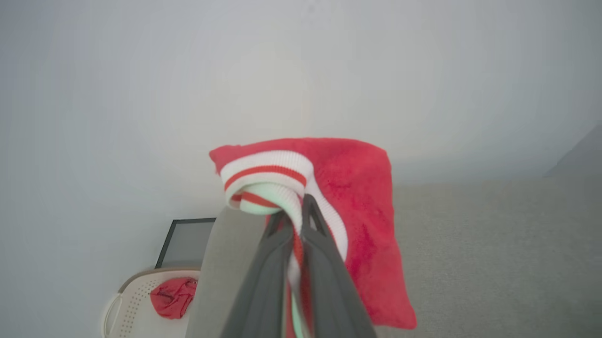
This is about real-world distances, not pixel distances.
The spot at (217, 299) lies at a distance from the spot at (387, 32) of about 0.580 metres.
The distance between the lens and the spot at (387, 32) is 0.414 metres.
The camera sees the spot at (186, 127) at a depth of 0.562 metres.
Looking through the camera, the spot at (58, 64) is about 0.428 metres away.
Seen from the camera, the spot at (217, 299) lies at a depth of 0.416 metres.
